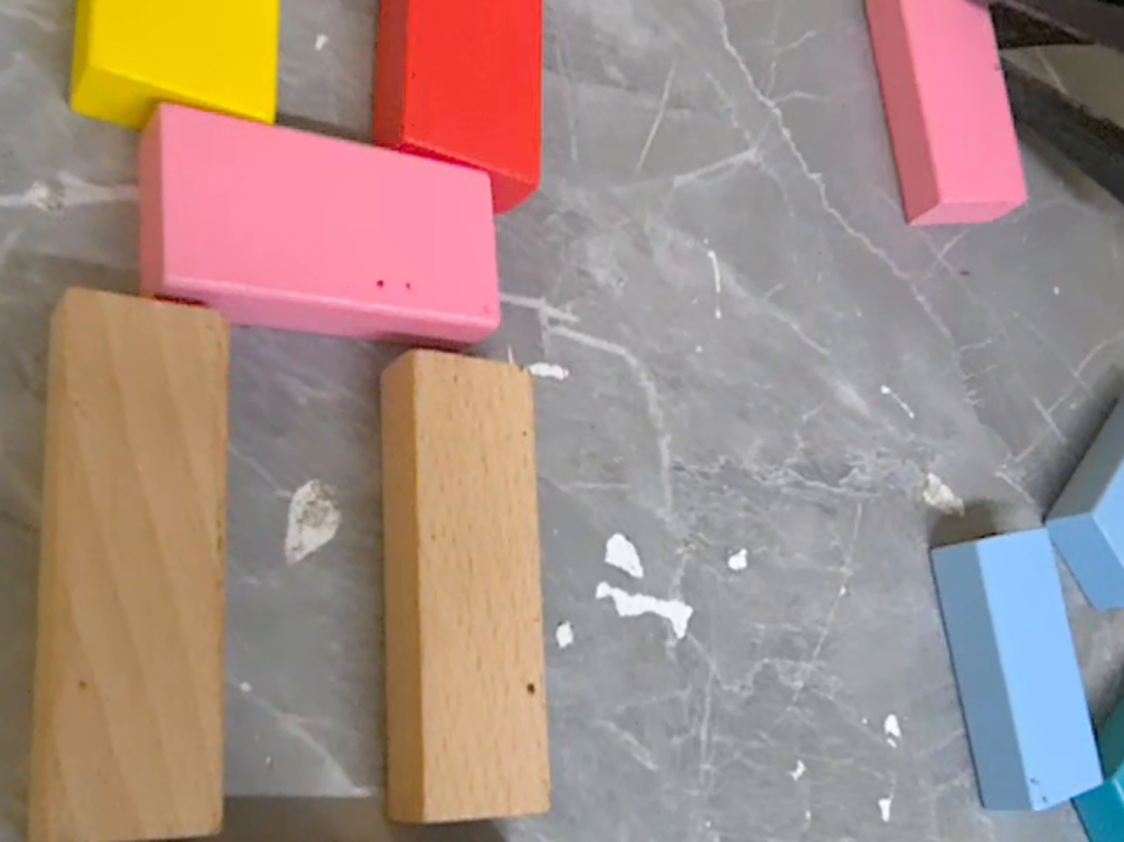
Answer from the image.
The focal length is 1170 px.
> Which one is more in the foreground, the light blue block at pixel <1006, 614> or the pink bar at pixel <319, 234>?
The pink bar
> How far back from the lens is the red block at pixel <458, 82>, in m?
About 0.215 m
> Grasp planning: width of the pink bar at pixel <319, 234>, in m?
About 0.031 m
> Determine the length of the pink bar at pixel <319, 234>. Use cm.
About 6.1 cm
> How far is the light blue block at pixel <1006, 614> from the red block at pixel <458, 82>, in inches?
About 6.6 in
